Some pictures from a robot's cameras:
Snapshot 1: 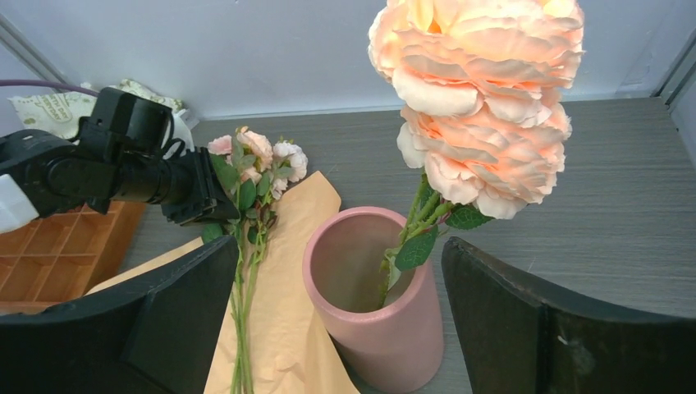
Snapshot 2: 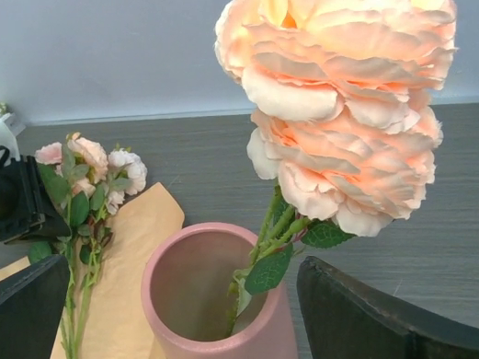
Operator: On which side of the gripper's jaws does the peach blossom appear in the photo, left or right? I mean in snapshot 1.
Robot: right
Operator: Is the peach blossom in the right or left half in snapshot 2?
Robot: right
